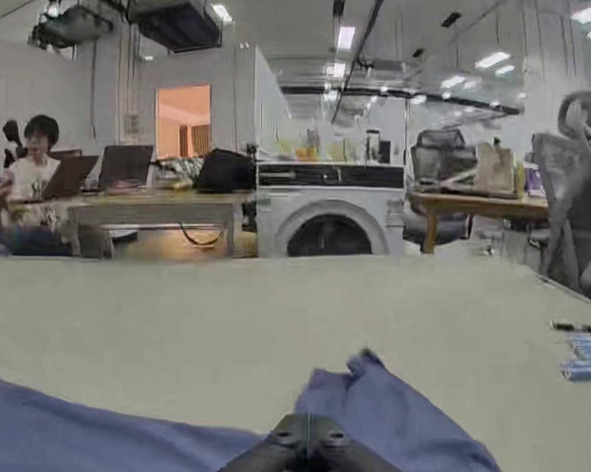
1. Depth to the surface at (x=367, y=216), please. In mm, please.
1304 millimetres.
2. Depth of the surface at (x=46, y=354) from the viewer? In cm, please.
Close to 42 centimetres.
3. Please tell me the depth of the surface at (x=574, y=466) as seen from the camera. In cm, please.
Somewhere near 21 centimetres.
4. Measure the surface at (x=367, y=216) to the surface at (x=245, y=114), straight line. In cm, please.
About 529 centimetres apart.
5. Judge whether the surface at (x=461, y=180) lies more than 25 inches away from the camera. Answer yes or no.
Yes
